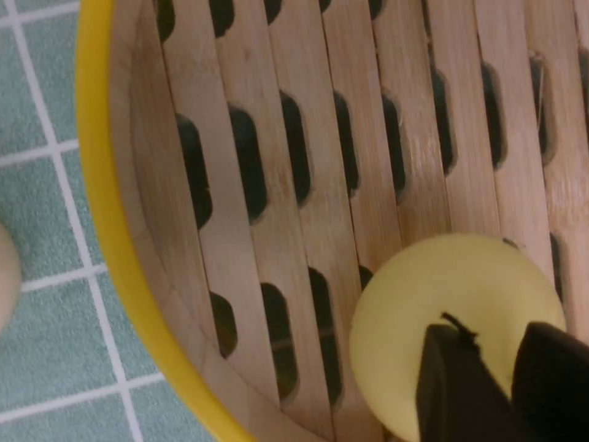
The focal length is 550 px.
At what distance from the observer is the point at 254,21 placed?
140 mm

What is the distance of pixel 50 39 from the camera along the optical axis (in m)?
0.17

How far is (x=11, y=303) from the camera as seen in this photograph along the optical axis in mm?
160

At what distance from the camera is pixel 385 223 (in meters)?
0.15

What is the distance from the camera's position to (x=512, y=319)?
0.390 ft

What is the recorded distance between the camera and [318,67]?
0.14 metres

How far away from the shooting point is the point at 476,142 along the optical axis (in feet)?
0.49

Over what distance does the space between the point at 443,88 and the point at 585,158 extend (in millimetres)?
44

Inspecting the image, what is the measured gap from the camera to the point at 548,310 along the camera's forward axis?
12.2 cm

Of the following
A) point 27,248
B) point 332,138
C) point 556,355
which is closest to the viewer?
point 556,355

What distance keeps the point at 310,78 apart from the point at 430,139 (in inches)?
1.40

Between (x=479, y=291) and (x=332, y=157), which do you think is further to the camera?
(x=332, y=157)

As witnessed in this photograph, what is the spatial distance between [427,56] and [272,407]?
0.328ft

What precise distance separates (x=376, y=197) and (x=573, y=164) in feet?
0.18

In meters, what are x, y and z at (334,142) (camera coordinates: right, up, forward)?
(0.010, 0.020, 0.145)

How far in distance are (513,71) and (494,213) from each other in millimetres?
38

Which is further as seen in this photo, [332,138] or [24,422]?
[24,422]

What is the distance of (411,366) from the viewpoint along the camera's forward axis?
116mm

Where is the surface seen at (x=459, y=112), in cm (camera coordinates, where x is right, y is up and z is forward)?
(4.4, 2.9, 14.9)

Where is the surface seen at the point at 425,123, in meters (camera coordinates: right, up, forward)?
(0.034, 0.026, 0.148)

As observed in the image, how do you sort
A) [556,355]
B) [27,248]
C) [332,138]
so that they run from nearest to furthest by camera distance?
[556,355] < [332,138] < [27,248]
